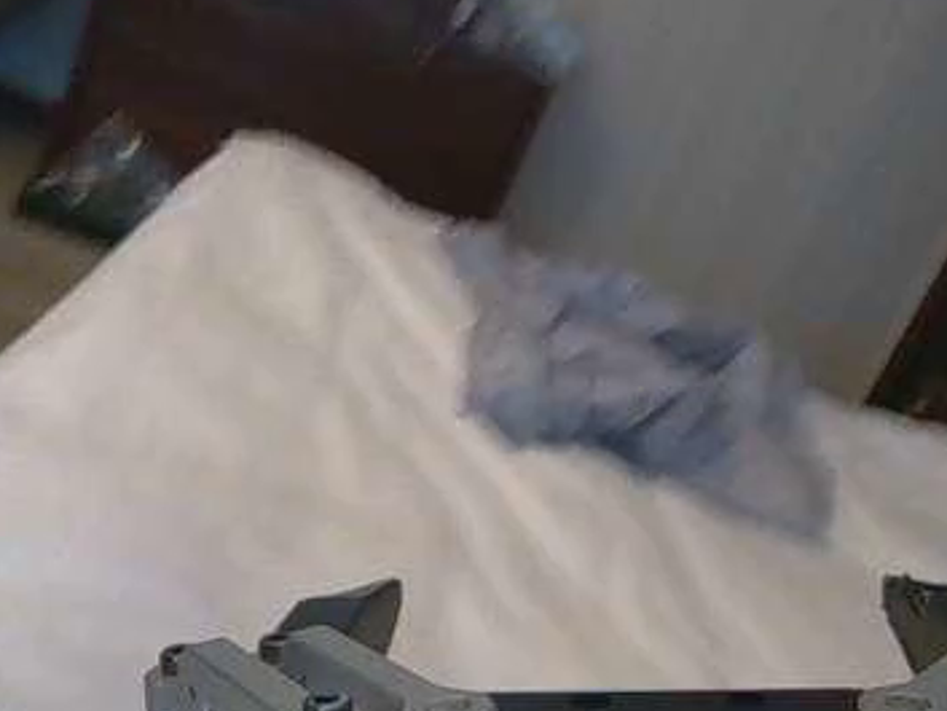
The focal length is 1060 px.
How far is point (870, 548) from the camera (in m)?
1.105
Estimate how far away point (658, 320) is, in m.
1.128
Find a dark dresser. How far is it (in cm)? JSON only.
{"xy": [229, 22], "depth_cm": 269.1}
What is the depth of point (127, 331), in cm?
76.4
